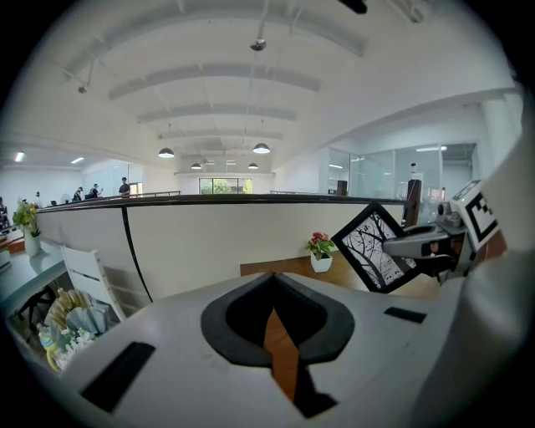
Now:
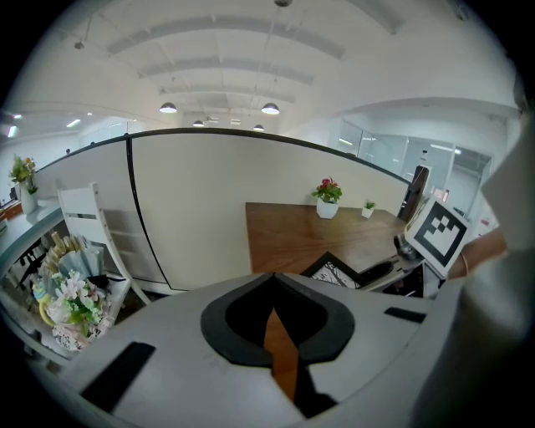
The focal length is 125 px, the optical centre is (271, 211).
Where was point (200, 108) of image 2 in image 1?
[196, 151]
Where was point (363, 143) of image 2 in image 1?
[352, 165]
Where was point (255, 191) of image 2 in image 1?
[249, 252]
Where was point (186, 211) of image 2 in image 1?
[185, 273]
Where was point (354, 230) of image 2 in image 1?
[350, 279]
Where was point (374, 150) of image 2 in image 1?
[365, 169]
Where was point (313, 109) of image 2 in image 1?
[301, 142]
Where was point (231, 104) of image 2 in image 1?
[225, 147]
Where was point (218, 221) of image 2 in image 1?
[217, 281]
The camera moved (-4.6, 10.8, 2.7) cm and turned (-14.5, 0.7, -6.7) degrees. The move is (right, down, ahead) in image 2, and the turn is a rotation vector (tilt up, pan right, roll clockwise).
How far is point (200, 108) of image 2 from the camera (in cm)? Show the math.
Match in image 1: (196, 151)
Lens distortion: too large to triangulate
Estimated depth ≈ 371.6 cm
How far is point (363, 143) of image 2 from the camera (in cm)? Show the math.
Match in image 1: (352, 165)
Lens distortion: too large to triangulate
Estimated depth ≈ 302.3 cm
